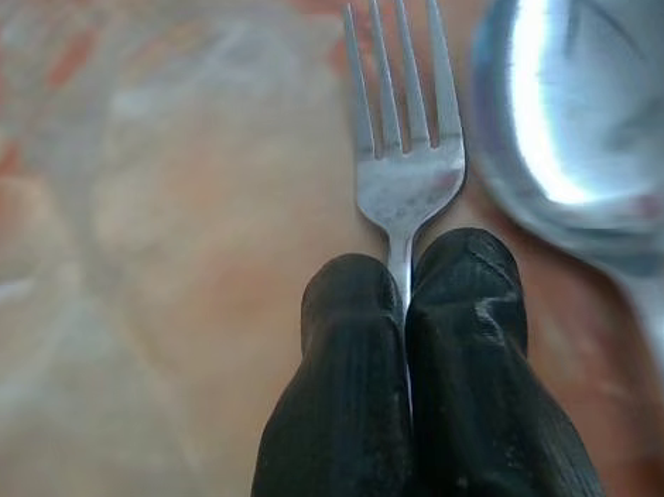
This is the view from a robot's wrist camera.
The distance from the camera to the spot at (225, 144) comes out to 5.9 inches.
Between the shiny steel spoon at pixel (598, 93) and the silver metal fork at pixel (410, 184), the lens is nearest to the shiny steel spoon.
From where the picture was taken, the spot at (260, 126) is about 5.8 inches away.
A straight line from the shiny steel spoon at pixel (598, 93) to the silver metal fork at pixel (410, 184) would be 1.5 inches long.
Along the camera's viewing axis, the spot at (368, 332) is 3.2 inches out.
Seen from the camera, the spot at (31, 202) lies at a depth of 7.0 inches.
The estimated depth of the spot at (230, 43) from the camera is 6.6 inches.
In camera coordinates, the spot at (233, 312) has a depth of 4.9 inches.
